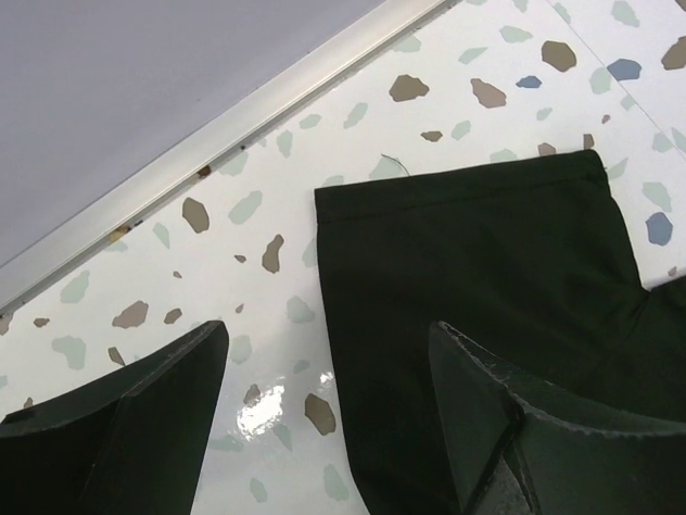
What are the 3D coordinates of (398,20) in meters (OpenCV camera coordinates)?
(0.030, -0.127, 0.225)

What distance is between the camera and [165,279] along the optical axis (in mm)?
219

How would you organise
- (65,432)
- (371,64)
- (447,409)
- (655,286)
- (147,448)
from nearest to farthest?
1. (65,432)
2. (147,448)
3. (447,409)
4. (655,286)
5. (371,64)

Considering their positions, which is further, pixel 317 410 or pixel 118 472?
pixel 317 410

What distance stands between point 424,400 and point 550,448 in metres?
0.138

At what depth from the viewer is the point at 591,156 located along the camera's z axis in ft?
0.660

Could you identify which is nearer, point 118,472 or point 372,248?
point 118,472

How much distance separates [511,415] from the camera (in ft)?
0.251

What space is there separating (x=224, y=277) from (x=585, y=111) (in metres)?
0.199

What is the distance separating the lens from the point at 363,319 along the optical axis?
0.663 ft

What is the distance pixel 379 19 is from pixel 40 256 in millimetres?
226

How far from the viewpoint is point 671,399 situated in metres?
0.182

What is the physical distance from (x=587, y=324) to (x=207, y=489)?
0.195m

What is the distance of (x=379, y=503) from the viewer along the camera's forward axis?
0.192 m

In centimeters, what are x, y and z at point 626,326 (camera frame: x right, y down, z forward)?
(12.9, 3.1, 18.8)

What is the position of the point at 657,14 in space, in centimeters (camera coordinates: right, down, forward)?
(15.8, -12.2, 20.9)

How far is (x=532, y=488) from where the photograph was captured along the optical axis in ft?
0.223

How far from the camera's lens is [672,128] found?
0.659 feet

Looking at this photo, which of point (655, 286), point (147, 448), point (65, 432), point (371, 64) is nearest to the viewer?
point (65, 432)

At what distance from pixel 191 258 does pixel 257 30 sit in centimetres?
12.4

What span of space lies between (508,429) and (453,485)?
13.4cm

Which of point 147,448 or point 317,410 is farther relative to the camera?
point 317,410

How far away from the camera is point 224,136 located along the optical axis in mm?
230
